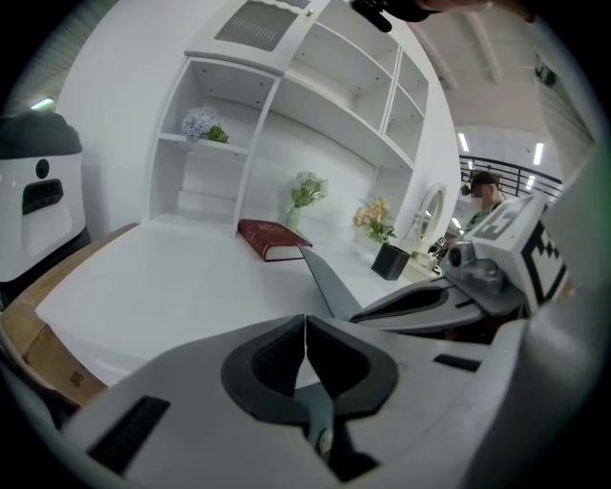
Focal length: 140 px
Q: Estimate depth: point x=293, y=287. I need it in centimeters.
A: 29.9
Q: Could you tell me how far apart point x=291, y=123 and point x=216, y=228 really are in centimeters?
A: 55.1
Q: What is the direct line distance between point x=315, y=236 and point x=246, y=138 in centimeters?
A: 54.3
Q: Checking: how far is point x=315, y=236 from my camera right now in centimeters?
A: 72.5
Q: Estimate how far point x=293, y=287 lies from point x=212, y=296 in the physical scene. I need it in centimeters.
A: 15.9
